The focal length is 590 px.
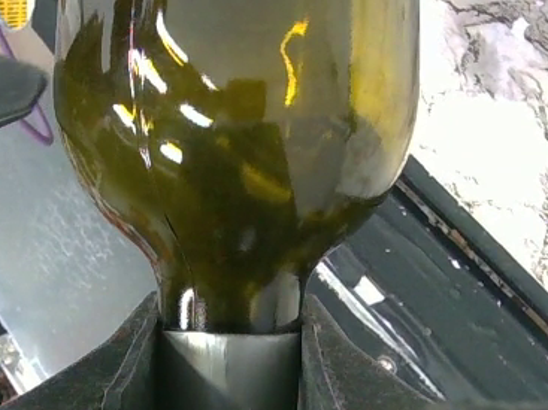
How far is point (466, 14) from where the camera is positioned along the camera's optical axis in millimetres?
248

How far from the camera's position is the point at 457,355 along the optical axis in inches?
11.55

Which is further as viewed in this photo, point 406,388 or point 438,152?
point 438,152

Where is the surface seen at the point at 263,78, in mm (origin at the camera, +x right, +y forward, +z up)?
(-2, 91, 20)

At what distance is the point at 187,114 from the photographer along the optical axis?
91 mm

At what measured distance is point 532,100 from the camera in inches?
9.43

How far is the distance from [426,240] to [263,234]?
20.5 cm

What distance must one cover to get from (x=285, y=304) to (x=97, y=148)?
4.4 centimetres

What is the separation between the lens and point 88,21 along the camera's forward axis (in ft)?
0.319

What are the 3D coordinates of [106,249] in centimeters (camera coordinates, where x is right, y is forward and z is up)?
(-14.1, 48.8, -3.8)

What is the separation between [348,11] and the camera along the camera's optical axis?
9.6 cm

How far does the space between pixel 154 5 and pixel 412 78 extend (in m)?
0.048

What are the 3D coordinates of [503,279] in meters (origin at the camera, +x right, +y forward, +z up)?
(0.105, 0.269, -0.034)

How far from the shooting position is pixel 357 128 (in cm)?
9.9

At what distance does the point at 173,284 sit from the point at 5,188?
54.7cm

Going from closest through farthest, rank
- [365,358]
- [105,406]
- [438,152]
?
[105,406], [365,358], [438,152]

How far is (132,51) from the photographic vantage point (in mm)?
92

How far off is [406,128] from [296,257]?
0.103 ft

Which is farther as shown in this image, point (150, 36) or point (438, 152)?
point (438, 152)

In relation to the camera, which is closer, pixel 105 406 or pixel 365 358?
pixel 105 406

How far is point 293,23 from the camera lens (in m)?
0.092

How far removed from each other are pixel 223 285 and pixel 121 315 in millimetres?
421

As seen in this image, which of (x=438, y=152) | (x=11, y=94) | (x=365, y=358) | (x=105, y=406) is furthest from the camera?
(x=438, y=152)
